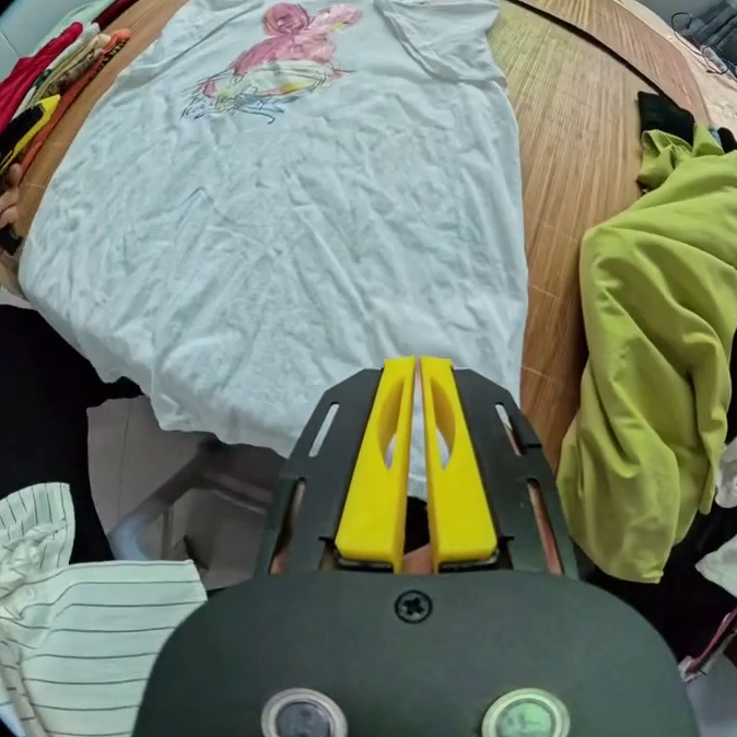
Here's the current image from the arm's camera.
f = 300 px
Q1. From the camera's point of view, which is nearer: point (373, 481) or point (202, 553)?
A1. point (373, 481)

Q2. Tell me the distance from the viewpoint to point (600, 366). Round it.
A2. about 18 centimetres

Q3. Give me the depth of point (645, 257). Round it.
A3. about 16 centimetres

